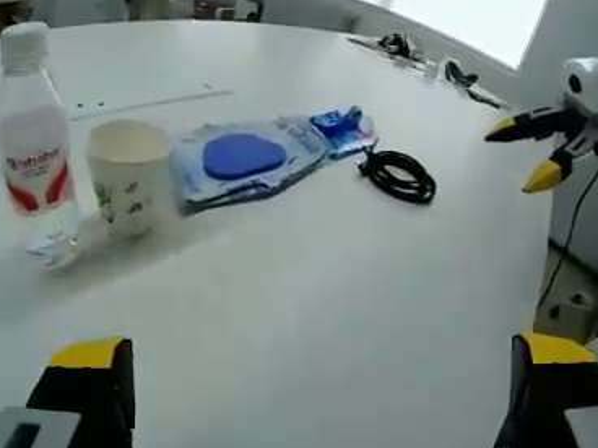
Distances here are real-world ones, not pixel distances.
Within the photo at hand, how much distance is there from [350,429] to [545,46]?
2.433 meters

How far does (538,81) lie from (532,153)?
1.385 meters

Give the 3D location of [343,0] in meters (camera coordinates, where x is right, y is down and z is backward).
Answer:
(0.350, -1.846, -2.392)

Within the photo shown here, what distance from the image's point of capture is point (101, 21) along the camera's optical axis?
1.173 meters

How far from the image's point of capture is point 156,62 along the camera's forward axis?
1.936 feet

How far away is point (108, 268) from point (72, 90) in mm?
375

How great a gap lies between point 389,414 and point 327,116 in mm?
480

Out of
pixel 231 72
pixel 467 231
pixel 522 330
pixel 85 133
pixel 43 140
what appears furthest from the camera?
pixel 231 72

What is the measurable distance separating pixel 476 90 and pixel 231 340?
167.7 centimetres

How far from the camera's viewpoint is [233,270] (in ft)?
0.918

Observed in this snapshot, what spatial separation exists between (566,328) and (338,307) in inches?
72.93

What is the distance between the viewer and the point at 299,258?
31.1cm

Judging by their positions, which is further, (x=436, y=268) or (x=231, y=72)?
(x=231, y=72)

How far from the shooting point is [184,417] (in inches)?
7.04

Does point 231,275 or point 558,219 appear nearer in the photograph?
point 231,275

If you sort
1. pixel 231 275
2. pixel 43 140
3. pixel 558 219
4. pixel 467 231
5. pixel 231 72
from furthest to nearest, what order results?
pixel 558 219
pixel 231 72
pixel 467 231
pixel 231 275
pixel 43 140

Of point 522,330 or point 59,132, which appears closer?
point 59,132

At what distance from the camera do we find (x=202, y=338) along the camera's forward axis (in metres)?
0.226

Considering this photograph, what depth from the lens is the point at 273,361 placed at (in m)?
0.227

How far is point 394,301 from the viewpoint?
29.8 cm

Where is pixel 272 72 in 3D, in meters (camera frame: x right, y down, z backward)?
(-0.063, -0.332, -0.701)

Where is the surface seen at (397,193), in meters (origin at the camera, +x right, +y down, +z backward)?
(0.128, -0.038, -0.432)

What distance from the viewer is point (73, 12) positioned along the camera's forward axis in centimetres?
106.1
